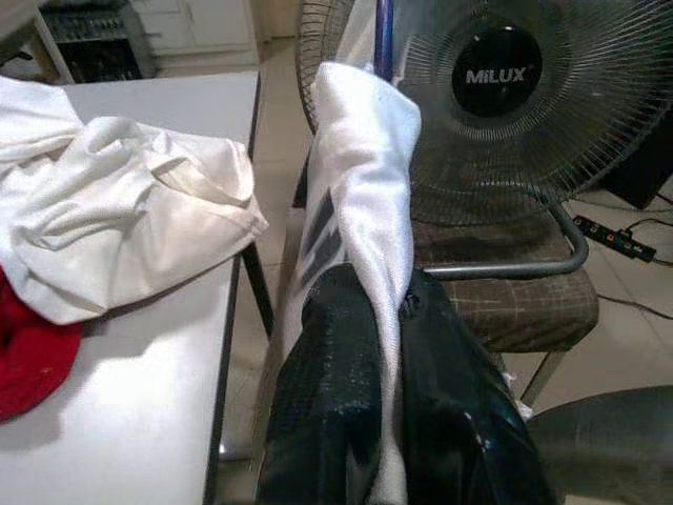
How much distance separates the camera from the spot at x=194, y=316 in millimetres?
292 mm.
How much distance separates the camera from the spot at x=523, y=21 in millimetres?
472 mm.
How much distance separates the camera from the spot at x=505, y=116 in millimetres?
529 mm.
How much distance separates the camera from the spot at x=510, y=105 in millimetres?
519 mm.
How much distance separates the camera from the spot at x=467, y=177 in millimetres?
587 mm.
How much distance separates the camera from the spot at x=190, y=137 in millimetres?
380 mm.
